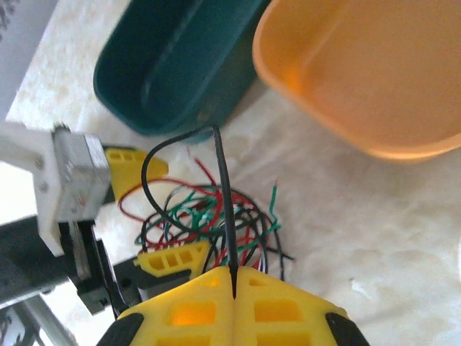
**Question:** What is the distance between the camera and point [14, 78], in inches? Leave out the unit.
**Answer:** 22.9

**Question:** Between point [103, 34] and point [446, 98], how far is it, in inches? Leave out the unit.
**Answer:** 18.2

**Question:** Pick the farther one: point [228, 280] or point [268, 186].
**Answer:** point [268, 186]

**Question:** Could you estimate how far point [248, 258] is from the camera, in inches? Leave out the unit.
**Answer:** 9.4

